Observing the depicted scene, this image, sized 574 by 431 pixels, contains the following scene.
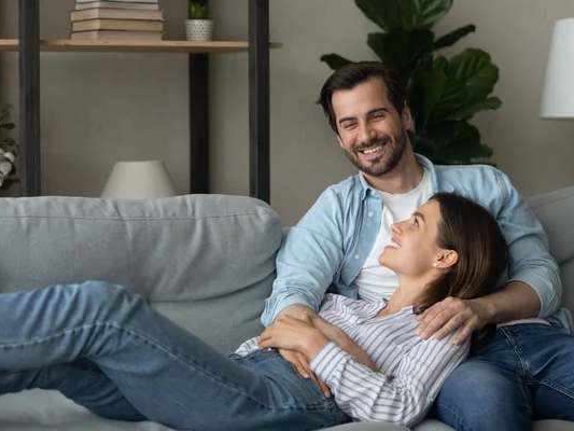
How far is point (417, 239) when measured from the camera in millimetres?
2065

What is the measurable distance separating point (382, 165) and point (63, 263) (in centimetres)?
75

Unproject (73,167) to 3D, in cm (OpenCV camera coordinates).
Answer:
(-77, -17, 370)

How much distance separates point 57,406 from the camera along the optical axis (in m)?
1.91

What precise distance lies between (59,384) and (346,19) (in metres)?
2.50

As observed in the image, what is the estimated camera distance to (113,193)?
132 inches

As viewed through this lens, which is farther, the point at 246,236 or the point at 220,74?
the point at 220,74

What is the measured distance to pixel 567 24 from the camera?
11.3 ft

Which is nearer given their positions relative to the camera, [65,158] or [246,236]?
[246,236]

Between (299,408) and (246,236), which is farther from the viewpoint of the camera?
(246,236)

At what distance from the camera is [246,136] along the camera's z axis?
3853mm

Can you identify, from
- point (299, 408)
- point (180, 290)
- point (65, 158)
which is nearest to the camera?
point (299, 408)

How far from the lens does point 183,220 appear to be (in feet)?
7.19

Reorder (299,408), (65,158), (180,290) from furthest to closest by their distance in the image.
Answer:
(65,158) → (180,290) → (299,408)

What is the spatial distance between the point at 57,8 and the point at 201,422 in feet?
7.37

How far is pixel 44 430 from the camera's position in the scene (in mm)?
1743

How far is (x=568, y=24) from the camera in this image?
3431 millimetres

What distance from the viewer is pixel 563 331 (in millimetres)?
2202

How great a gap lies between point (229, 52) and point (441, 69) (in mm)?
765

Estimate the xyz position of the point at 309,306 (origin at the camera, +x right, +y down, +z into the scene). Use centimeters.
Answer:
(5, 19, 210)

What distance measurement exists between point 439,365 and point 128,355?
1.90ft

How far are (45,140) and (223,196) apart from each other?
1556 mm

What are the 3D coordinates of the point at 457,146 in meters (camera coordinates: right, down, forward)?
(0.62, -0.25, 3.77)
